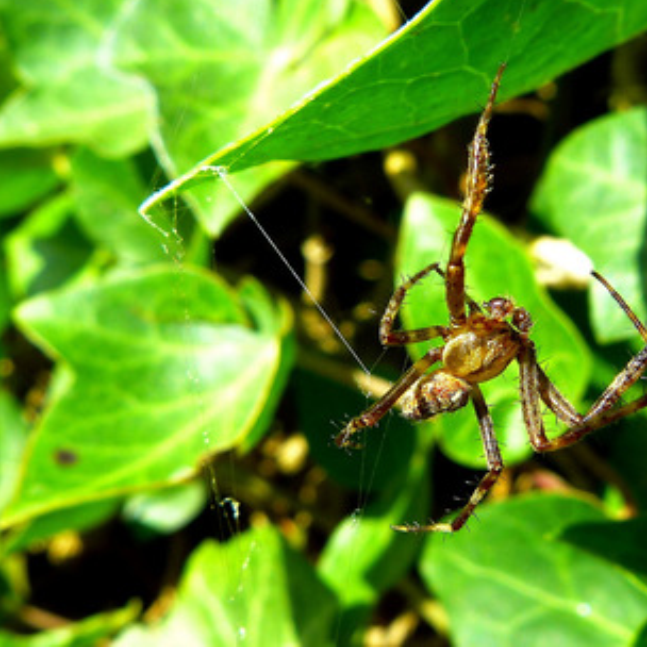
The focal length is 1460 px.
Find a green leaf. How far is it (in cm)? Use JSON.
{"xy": [486, 284], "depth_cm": 13.0}
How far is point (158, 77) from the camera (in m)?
0.132
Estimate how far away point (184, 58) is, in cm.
13.4
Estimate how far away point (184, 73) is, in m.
0.133
